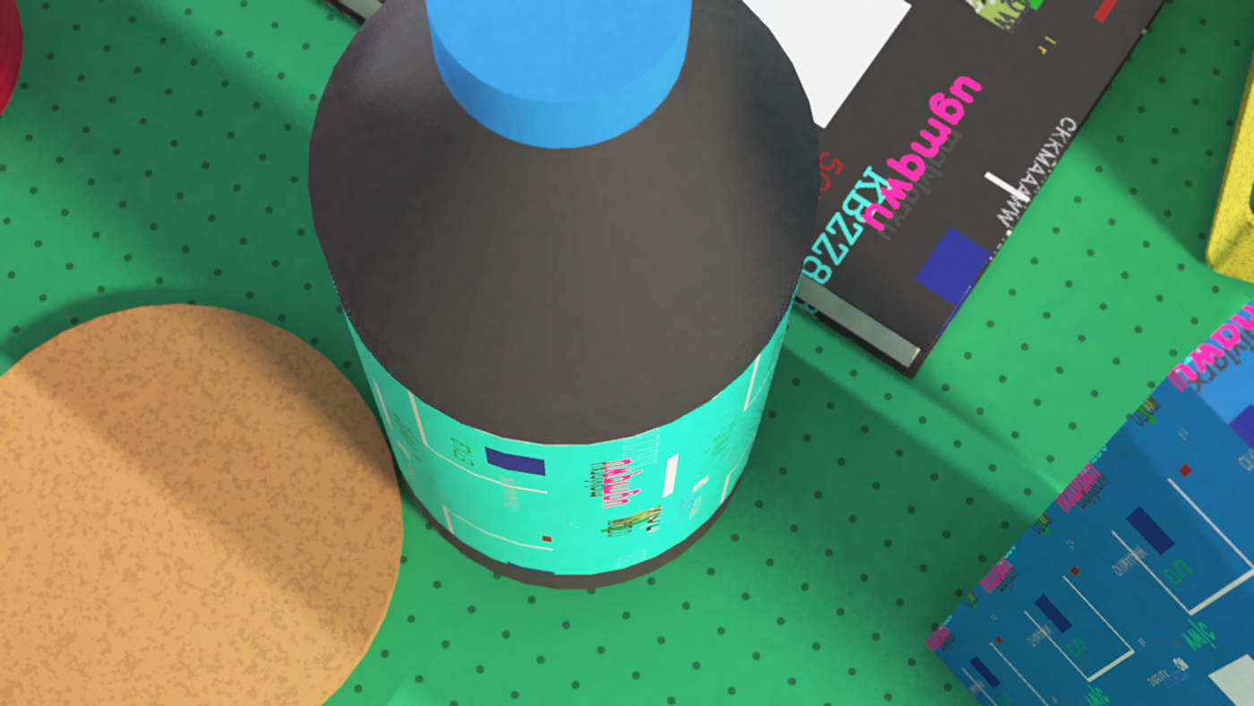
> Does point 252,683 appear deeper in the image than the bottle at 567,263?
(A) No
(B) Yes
(B) Yes
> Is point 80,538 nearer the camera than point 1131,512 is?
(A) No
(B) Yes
(A) No
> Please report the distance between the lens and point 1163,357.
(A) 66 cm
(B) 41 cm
(B) 41 cm
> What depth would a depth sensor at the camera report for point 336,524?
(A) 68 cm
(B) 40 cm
(B) 40 cm
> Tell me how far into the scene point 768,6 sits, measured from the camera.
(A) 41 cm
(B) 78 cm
(A) 41 cm
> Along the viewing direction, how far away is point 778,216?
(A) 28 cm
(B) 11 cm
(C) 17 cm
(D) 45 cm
(A) 28 cm
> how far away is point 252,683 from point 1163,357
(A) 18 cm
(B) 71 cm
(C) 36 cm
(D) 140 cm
(A) 18 cm
